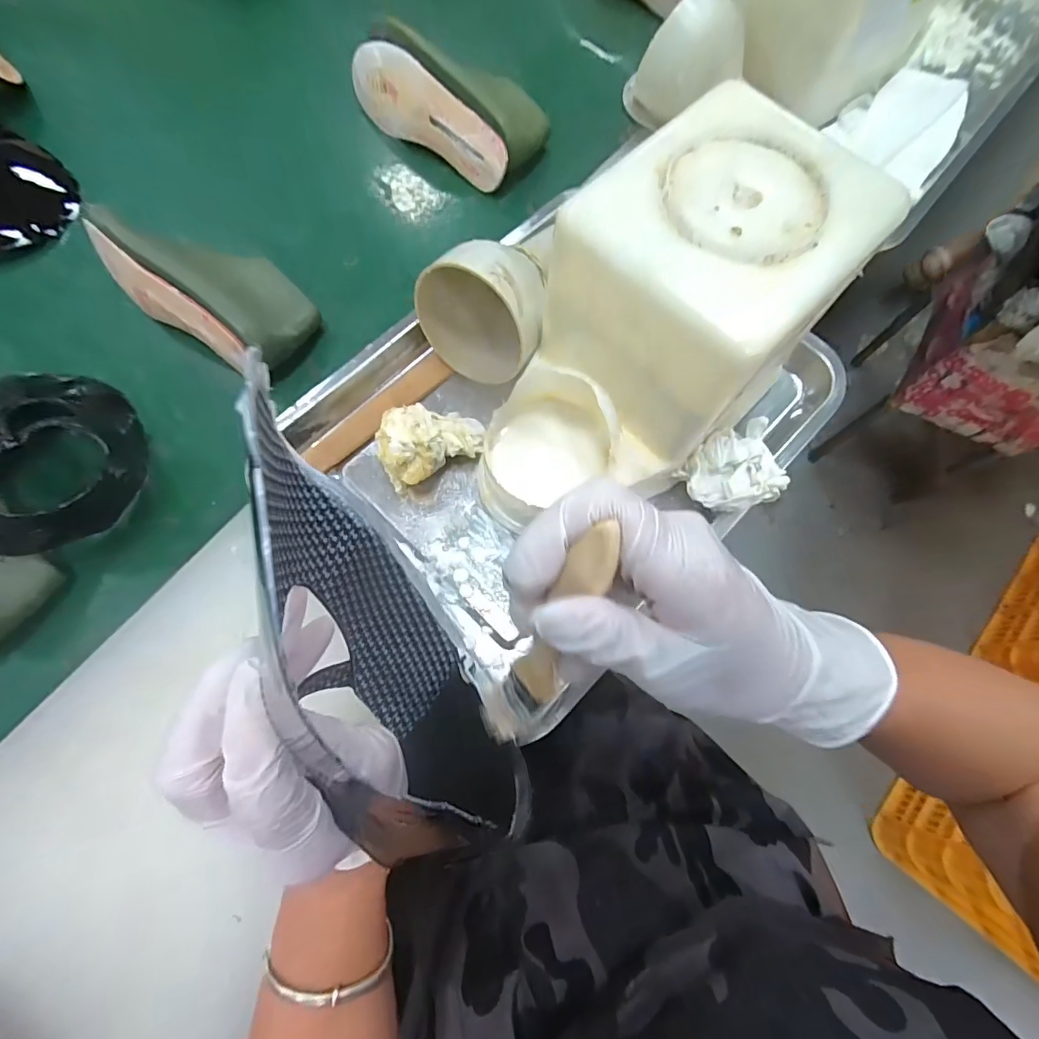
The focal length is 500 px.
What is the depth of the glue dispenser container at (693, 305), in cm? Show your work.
Edge pixels: (808, 125), (493, 516)
Actual size ~ 31.6 cm
Size in the image = sqrt((808 - 493)**2 + (516 - 125)**2) = 502 px
Distance = focal length * actual size / size in the image = 500 * 31.6 / 502 = 31.5 cm
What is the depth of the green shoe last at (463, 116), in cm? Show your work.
Edge pixels: (356, 48), (537, 157)
Actual size ~ 22.1 cm
Size in the image = sqrt((537 - 356)**2 + (157 - 48)**2) = 211 px
Distance = focal length * actual size / size in the image = 500 * 22.1 / 211 = 52.4 cm
